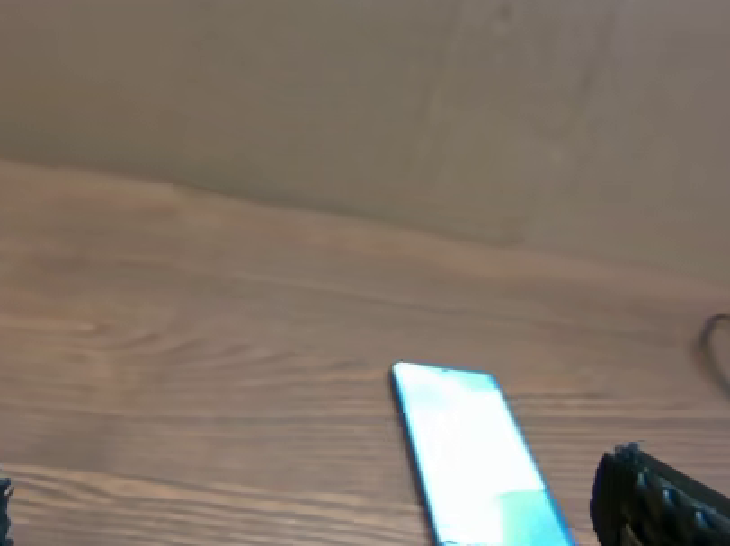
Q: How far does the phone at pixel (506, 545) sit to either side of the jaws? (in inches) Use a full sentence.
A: Lining my fingers up with the phone at pixel (506, 545) takes a sideways move of 4.3 inches right.
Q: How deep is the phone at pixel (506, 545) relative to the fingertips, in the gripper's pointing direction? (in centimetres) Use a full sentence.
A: Depth-wise, along the approach, the phone at pixel (506, 545) lies in front of the fingers by 13.0 centimetres.
